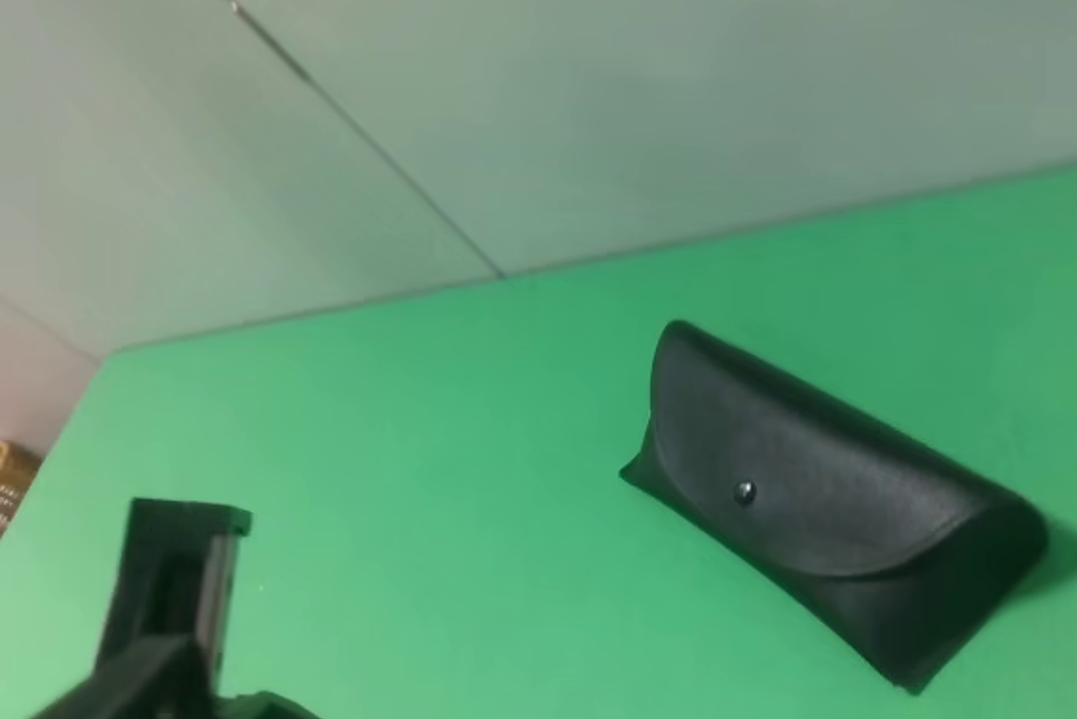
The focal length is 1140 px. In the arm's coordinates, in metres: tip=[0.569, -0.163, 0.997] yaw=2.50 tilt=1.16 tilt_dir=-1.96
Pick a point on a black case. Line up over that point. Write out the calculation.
Black case: pixel (899, 545)
Going straight down, the gripper lands: below the image
Error right in the image ≈ -0.023 m
Error up in the image ≈ 0.146 m
Image right, in the arm's axes = (cos(yaw), sin(yaw)) = (cos(2.50), sin(2.50)) = (-0.801, 0.598)
Image up, in the arm's axes = (-sin(yaw), cos(yaw)) = (-0.598, -0.801)
Move = error right × image right + error up × image up = -0.023 × (-0.801, 0.598) + 0.146 × (-0.598, -0.801) = (-0.069, -0.131) m
Goal = tip + move = (0.569, -0.163) + (-0.069, -0.131) = (0.500, -0.294) m
Length of the move = √((-0.069)² + (-0.131)²) = 0.148 m
Already lined up (within 0.02 m)? 0.148 ≥ 0.02, so no
